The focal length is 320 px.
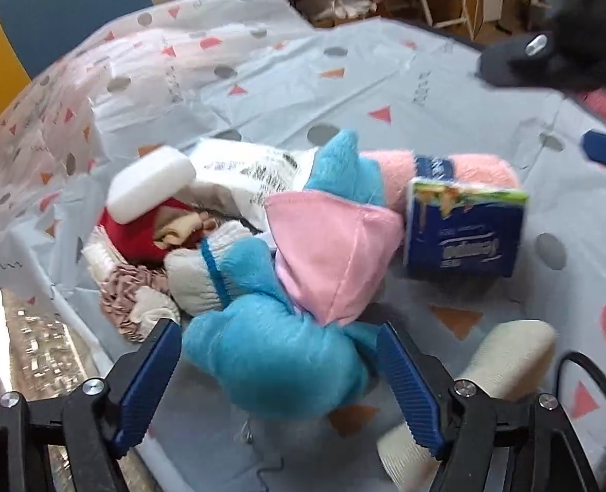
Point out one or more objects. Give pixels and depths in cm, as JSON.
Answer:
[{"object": "blue plush toy", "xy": [281, 356], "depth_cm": 12.4}]

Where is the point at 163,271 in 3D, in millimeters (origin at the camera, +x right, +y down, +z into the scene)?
(-91, 17, 192)

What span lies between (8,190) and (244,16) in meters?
0.575

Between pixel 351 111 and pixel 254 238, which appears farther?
pixel 351 111

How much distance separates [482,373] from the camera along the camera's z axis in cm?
12.5

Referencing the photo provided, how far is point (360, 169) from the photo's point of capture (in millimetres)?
169

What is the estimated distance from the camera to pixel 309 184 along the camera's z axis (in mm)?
155

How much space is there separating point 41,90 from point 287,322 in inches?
27.89

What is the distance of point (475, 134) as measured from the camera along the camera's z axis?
252mm

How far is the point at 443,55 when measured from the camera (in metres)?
0.329

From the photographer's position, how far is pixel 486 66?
9.4 centimetres

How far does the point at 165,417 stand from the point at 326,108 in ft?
0.980

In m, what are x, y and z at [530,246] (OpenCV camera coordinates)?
(0.168, 0.002, 0.189)

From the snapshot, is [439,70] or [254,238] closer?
[254,238]

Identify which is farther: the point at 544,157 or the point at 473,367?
the point at 544,157

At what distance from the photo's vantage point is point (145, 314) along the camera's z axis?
0.541ft

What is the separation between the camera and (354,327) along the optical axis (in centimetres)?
14.8

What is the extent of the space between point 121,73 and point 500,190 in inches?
16.15
